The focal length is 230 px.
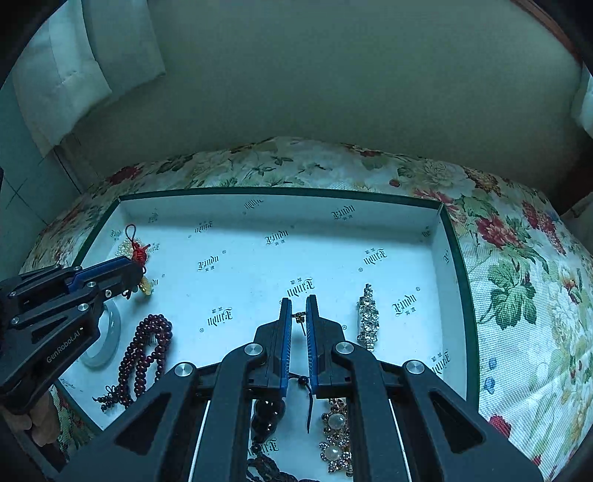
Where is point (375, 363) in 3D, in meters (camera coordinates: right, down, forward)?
(0.026, 0.040, 0.068)

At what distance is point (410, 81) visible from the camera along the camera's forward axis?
0.24 m

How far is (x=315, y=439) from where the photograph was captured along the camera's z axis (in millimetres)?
93

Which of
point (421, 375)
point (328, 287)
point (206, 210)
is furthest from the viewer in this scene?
point (206, 210)

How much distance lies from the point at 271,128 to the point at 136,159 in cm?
30.2

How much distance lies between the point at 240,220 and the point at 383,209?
0.388 feet

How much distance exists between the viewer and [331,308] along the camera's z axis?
0.14 metres

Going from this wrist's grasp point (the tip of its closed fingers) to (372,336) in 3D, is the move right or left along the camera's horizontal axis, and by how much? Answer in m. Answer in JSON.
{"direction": "right", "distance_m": 0.042}

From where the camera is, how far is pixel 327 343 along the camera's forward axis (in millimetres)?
85

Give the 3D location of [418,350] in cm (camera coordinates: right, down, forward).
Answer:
(7.4, 6.3, 11.7)

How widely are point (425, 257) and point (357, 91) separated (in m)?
0.27

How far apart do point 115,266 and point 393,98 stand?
1.294 feet

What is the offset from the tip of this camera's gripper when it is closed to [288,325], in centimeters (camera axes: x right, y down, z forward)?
(-0.6, -0.2, -3.1)

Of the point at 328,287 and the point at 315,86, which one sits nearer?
the point at 328,287

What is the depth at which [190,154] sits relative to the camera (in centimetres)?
33.9

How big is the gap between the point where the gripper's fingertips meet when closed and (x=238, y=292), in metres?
0.05

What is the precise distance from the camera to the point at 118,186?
325 millimetres

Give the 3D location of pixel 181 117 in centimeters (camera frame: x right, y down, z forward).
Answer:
(-21.6, -24.0, 32.6)

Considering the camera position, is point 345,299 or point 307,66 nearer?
point 345,299

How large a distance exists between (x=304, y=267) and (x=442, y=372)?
0.12 meters

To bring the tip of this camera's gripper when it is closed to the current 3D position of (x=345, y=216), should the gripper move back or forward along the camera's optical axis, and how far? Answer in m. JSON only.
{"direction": "forward", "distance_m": 0.042}

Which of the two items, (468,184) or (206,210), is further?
(468,184)

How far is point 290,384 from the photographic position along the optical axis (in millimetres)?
114

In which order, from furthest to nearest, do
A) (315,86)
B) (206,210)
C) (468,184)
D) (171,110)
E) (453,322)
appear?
(171,110) → (315,86) → (468,184) → (206,210) → (453,322)

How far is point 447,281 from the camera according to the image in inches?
5.02

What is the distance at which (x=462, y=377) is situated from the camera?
0.277 feet

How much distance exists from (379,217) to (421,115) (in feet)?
0.84
